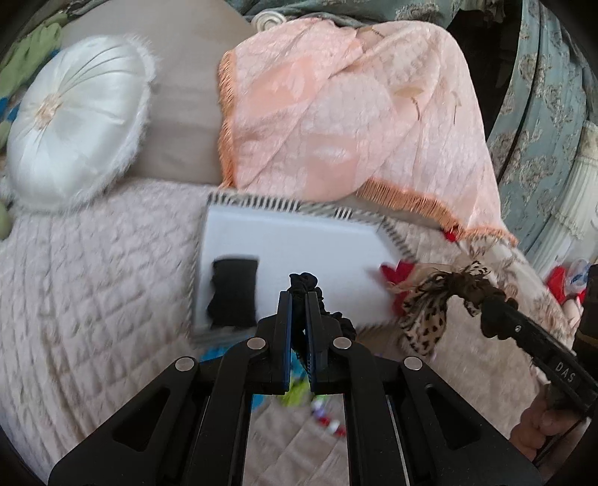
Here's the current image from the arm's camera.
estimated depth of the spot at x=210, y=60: 32 centimeters
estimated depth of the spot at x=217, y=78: 35 centimeters
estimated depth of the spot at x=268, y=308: 25 centimeters
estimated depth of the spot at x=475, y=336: 28 centimeters
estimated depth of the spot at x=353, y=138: 41 centimeters
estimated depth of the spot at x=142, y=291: 22 centimeters
